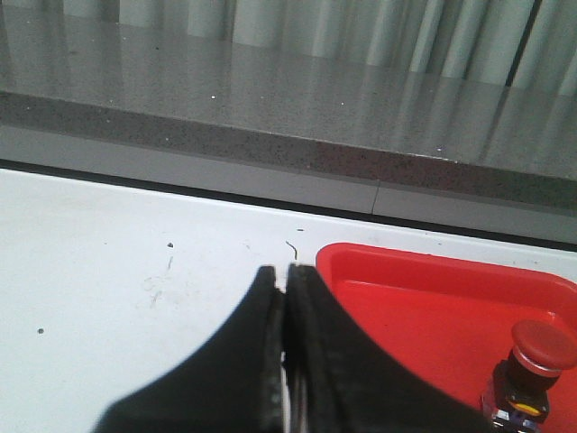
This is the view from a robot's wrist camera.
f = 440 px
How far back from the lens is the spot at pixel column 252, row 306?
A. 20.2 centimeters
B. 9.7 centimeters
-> B
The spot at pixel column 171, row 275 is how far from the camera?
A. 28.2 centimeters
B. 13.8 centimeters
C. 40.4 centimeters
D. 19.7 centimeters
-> C
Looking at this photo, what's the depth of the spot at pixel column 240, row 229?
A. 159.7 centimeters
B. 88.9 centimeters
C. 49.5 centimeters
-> C
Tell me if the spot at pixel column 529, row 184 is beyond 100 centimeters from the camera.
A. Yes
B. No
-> B
